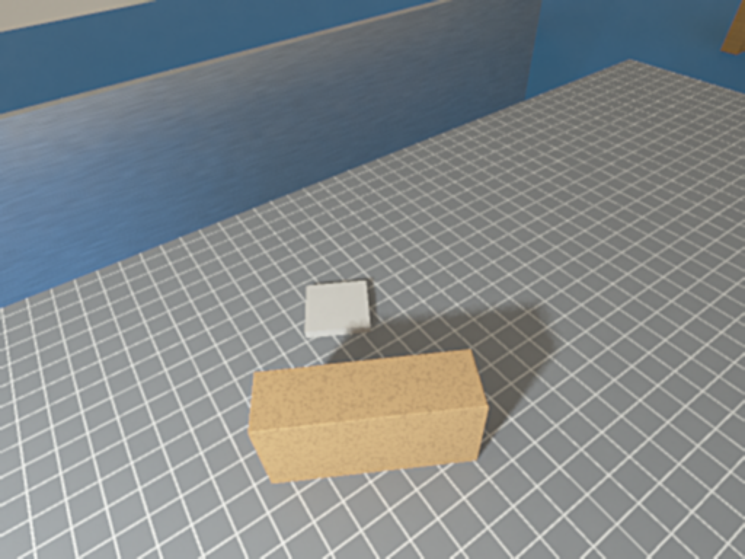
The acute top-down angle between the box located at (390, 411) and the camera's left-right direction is 5°.
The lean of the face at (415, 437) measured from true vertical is 0°.
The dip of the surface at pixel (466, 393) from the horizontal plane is 0°.
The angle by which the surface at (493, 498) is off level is 0°.
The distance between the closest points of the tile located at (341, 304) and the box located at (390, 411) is 0.100 m.
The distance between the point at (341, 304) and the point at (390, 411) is 0.201 m.
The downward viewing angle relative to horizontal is 44°.
